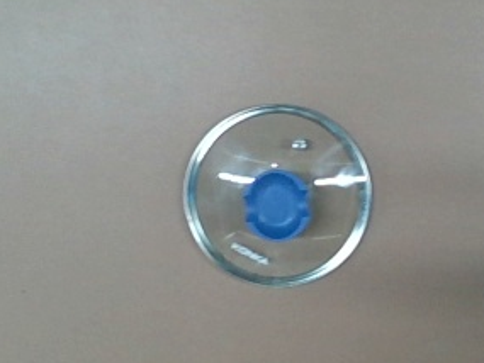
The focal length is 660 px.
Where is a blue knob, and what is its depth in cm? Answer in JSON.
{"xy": [279, 197], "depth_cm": 56.8}
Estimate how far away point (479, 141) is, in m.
0.62
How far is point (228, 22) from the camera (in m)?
0.60
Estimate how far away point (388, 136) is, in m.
0.61
